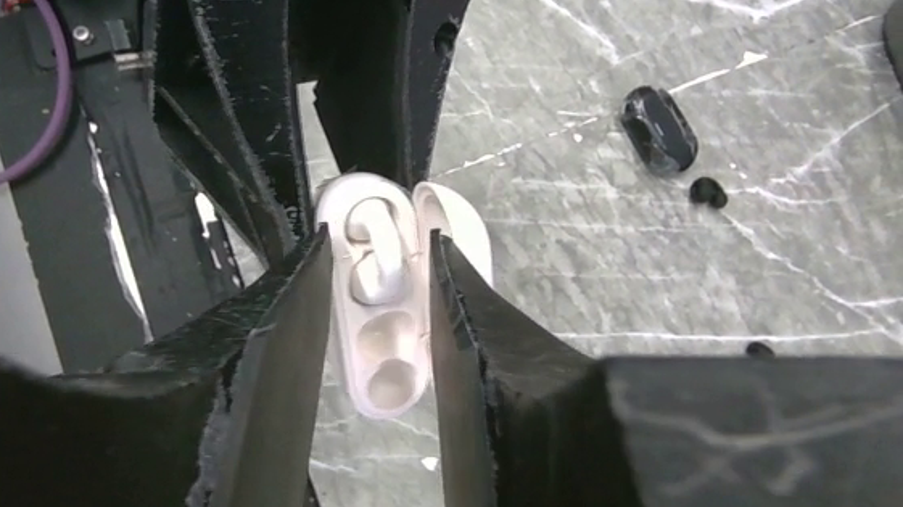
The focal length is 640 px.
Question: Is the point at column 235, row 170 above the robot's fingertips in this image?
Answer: yes

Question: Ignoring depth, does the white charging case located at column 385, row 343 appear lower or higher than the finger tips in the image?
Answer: lower

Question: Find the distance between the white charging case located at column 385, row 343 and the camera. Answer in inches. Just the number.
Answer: 6.4

